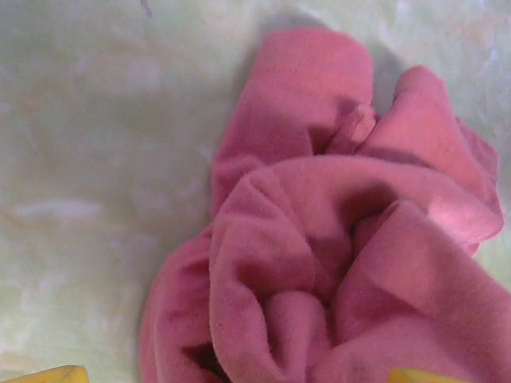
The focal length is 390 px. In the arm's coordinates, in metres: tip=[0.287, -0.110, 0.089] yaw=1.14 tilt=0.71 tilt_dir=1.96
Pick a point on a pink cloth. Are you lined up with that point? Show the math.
Pink cloth: at (329, 274)
Going straight down, the gripper lands at: (230, 358)
Offset right in the picture ≈ 0.059 m
Offset up in the picture ≈ 0.016 m
Picture right, in the arm's axes = (cos(yaw), sin(yaw)) = (cos(1.14), sin(1.14)) = (0.418, 0.909)
Picture up, in the arm's axes = (-sin(yaw), cos(yaw)) = (-0.909, 0.418)
Move = offset right · picture right + offset up · picture up = 0.059 · (0.418, 0.909) + 0.016 · (-0.909, 0.418) = (0.010, 0.060) m
Goal = tip + move = (0.287, -0.110) + (0.010, 0.060) = (0.297, -0.050) m
Length of the move = √(0.010² + 0.060²) = 0.061 m
Lined up (within 0.02 m)? 0.061 ≥ 0.02, so no
